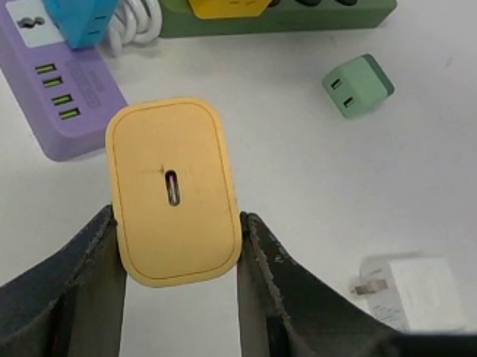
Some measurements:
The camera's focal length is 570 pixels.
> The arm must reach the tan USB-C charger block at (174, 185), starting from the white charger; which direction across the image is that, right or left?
left
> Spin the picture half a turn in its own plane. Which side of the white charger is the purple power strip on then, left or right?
right
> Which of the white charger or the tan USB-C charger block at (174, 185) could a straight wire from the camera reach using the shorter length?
the tan USB-C charger block
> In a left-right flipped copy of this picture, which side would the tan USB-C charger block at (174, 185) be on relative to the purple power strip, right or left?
left
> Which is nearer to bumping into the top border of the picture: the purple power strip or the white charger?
the purple power strip
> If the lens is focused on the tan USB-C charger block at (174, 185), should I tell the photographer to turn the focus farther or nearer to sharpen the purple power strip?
farther
